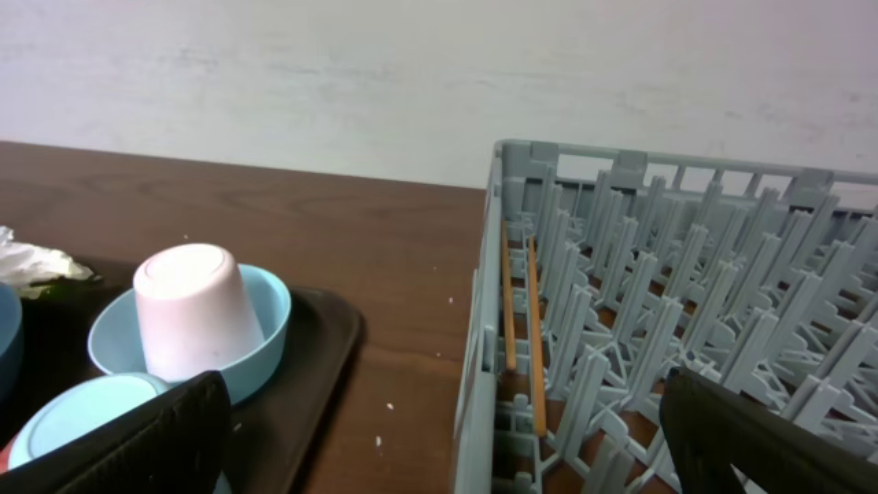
Operator: Name the horizontal direction in the image that the black tray located at 276,419 should be moved to align with the gripper.
(A) right
(B) left
Robot: A
Operator: If the robot picked up the black tray located at 276,419 and carried it over to the white cup, would it move up or down in the image?
(A) up
(B) down
Robot: A
Operator: Is the white cup located left or right of the gripper in the camera view?
(A) right
(B) left
Robot: B
